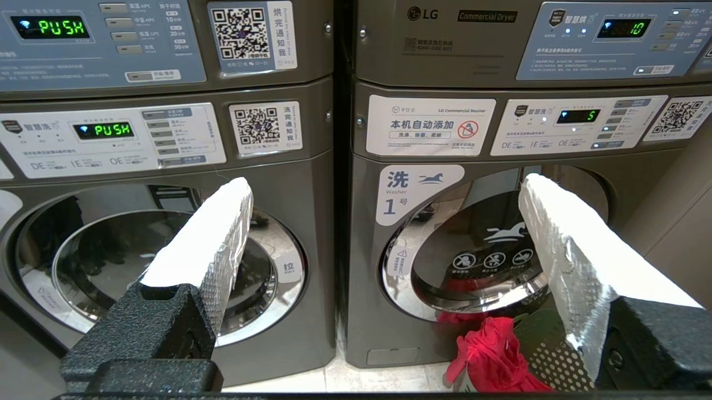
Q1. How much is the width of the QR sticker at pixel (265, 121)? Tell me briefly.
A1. Roughly 3.9in.

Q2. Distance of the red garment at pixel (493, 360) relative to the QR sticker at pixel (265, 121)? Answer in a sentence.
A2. My estimate is 32.7in.

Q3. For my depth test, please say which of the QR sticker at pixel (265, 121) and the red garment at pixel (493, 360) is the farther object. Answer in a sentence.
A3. The red garment is further.

